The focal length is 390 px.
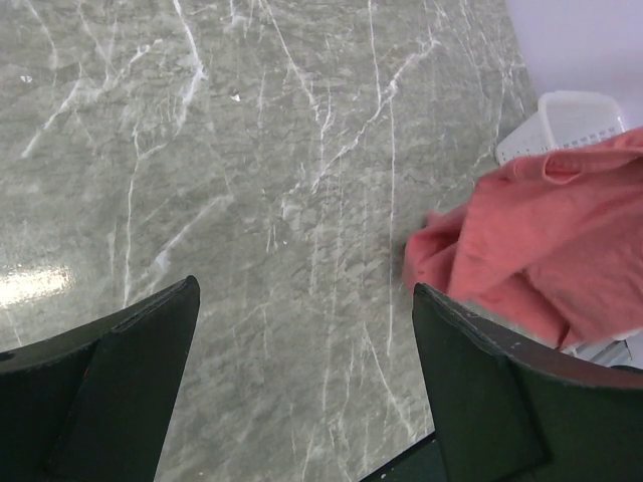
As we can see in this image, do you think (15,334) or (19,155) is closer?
(15,334)

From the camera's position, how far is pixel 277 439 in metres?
0.362

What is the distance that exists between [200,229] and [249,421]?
7.07 inches

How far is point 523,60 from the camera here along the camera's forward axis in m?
0.733

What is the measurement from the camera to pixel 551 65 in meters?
0.729

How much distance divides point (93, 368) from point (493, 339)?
0.088 meters

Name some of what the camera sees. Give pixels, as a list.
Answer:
- hanging shirt (543, 251)

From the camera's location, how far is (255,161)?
404 millimetres

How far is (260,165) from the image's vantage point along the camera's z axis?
0.407 m

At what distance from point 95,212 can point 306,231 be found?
19.7cm

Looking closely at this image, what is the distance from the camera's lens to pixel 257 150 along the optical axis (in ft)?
1.339

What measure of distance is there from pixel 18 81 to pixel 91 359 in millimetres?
336

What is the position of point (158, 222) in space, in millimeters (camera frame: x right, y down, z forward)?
(-142, -19, 344)

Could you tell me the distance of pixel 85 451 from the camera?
0.263ft

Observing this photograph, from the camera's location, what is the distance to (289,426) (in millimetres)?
370

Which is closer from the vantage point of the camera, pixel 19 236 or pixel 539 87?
pixel 19 236

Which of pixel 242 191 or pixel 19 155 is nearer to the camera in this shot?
pixel 19 155

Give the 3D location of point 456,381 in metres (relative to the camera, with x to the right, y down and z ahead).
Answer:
(0.036, 0.036, 0.102)
